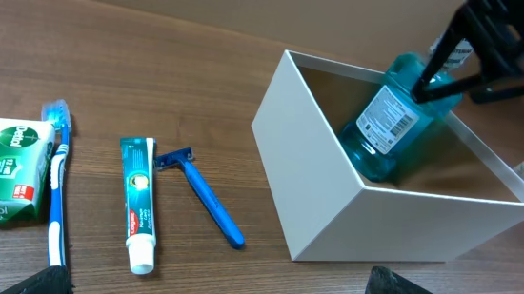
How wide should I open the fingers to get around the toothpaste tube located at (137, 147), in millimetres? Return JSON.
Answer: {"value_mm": 20}
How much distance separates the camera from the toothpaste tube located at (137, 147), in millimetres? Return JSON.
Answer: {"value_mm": 288}
